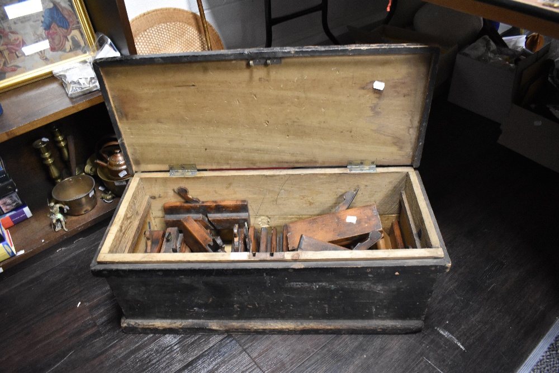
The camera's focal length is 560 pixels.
[request] The plastic bag seen at [84, 69] and the wooden chest base plinth: which one is nearer to the camera?
[reply] The wooden chest base plinth sits closer.
[request] The open chest lid and the brass candlestick seen at [47, 159]: which one is nearer to the camera?
[reply] The open chest lid sits closer.
[request] The spot at [342, 215] and the brass bowl seen at [76, 194]: which one is nearer to the camera?
[reply] The spot at [342, 215] sits closer.
[request] The spot at [239, 93] and the spot at [2, 75]: which one is nearer to the camera?
[reply] The spot at [239, 93] sits closer.
[request] how far the wooden chest base plinth seen at [270, 326] from the brass bowl seen at [76, 194]
Report lengths in m.
[reply] They're about 0.88 m apart.
[request] Give me the direct distance from the open chest lid seen at [273, 106] to the plastic bag seen at [84, 69]. Report lengths in m.
[reply] They're about 0.72 m apart.
[request] Report the depth value at the spot at [305, 138]. Report lengths in m.
[reply] About 1.56 m from the camera.
